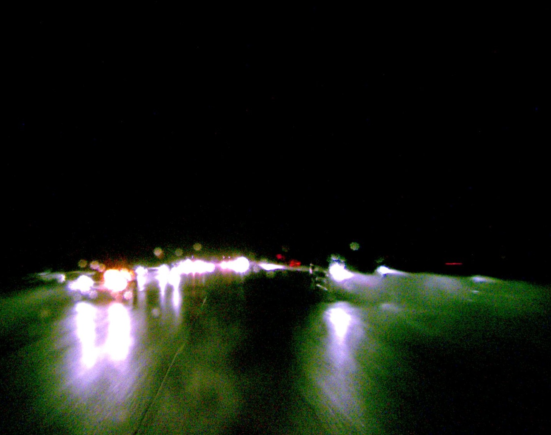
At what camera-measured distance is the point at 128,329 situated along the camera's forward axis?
886 cm

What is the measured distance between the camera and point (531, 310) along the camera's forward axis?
10.0 meters

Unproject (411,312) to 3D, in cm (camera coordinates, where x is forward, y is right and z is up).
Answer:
(1116, 380, -272)

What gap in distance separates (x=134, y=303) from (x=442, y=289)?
11.5m

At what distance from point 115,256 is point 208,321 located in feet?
210

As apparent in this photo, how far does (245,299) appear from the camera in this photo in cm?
1555

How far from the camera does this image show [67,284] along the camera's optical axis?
27.7 metres

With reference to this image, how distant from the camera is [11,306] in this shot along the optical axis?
1391 cm

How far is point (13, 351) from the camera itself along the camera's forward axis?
6537mm

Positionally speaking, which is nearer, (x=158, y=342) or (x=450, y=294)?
(x=158, y=342)

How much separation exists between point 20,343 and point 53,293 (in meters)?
14.7

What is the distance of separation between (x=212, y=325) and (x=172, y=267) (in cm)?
3629

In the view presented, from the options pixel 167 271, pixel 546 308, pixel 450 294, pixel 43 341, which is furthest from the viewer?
pixel 167 271

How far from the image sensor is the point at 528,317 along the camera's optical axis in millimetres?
10052

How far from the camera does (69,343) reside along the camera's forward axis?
7325 mm

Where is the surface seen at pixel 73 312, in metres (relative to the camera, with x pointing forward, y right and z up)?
(12.14, -7.08, -3.27)

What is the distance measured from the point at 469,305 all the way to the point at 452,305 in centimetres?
64

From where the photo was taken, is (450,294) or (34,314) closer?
(34,314)

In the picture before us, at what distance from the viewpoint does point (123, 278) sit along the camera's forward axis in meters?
17.1

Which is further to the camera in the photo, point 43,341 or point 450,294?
point 450,294

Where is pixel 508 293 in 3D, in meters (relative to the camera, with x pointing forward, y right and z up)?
(11.06, 6.19, -2.10)

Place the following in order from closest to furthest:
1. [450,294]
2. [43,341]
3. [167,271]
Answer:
[43,341] → [450,294] → [167,271]

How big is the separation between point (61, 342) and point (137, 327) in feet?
6.94
